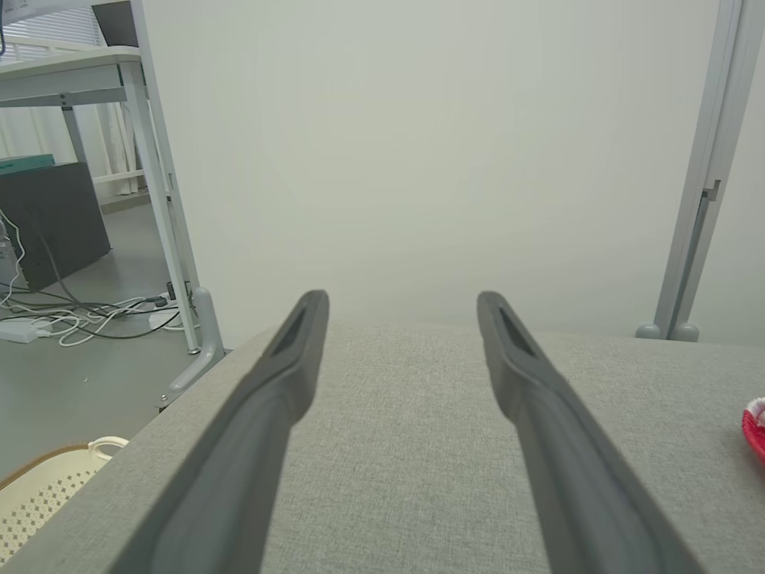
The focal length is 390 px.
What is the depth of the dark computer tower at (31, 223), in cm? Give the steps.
True size: about 43.8 cm
Opposite edges: (17, 172), (49, 285)
Size in the image = sqrt((49 - 17)^2 + (285 - 172)^2) = 117 px
Distance from the camera = focal length * true size / size in the image = 390 * 43.8 / 117 = 146.0 cm
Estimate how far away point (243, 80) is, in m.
0.69
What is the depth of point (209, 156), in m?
0.77
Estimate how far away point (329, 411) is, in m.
0.33
